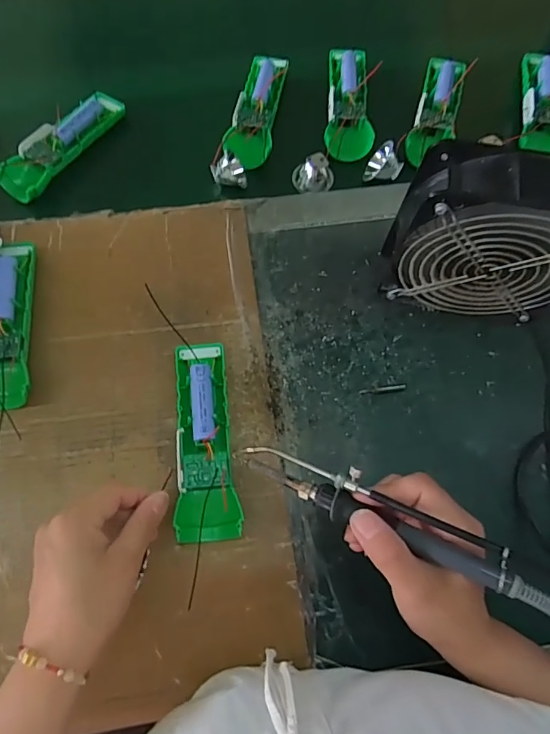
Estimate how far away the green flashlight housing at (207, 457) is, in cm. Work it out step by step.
Endpoints: (197, 345), (211, 542)
True size ≈ 16.1 cm
Size in pixels = √((211 − 197)² + (542 − 345)²) = 197 px
Focal length ≈ 470 px
Distance from the camera = focal length × true size ÷ size in pixels = 470 × 16.1 ÷ 197 = 38.4 cm
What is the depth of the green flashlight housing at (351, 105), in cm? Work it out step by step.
Endpoints: (349, 49), (349, 162)
True size ≈ 12.0 cm
Size in pixels = 162 − 49 = 113 px
Distance from the camera = focal length × true size ÷ size in pixels = 470 × 12.0 ÷ 113 = 49.9 cm
